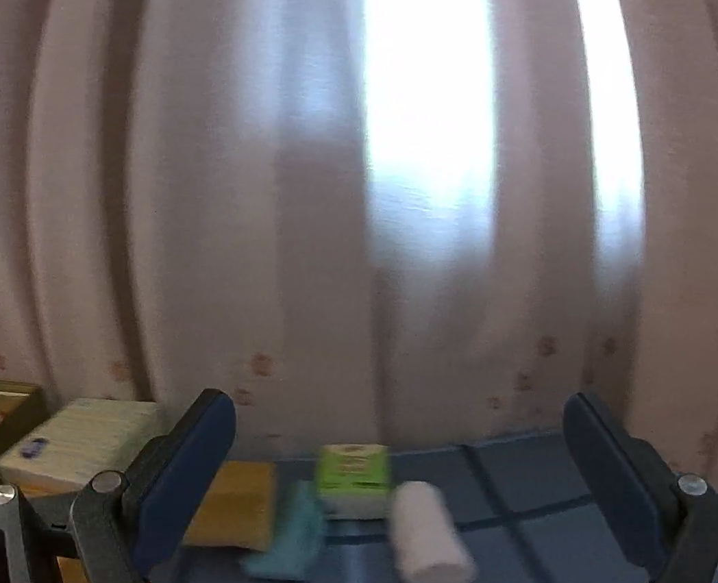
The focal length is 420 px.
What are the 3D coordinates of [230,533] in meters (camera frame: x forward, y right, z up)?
(0.203, -0.075, -0.136)

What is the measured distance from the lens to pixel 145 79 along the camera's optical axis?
0.265m

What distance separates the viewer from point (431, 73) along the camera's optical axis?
28.5cm

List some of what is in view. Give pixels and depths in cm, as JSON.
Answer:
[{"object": "blue checked cloth", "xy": [530, 488], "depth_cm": 26.5}, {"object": "white cloth roll", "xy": [432, 538], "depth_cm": 19.8}]

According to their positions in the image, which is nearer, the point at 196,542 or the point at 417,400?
the point at 196,542

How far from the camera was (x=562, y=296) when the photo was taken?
312mm

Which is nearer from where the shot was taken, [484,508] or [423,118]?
[484,508]

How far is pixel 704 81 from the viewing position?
175mm

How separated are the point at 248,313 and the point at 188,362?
0.069 meters

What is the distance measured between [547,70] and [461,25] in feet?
0.247

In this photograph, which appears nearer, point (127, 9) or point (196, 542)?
point (196, 542)

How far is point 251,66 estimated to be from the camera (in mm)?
261

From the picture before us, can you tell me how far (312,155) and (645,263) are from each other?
0.244m

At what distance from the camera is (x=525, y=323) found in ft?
1.046

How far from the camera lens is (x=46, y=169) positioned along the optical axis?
263 mm

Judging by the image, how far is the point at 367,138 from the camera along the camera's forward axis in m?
0.293

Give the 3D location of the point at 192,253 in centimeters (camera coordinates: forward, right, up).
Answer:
(29.5, -12.3, 2.7)

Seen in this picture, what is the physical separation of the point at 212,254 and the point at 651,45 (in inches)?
13.41
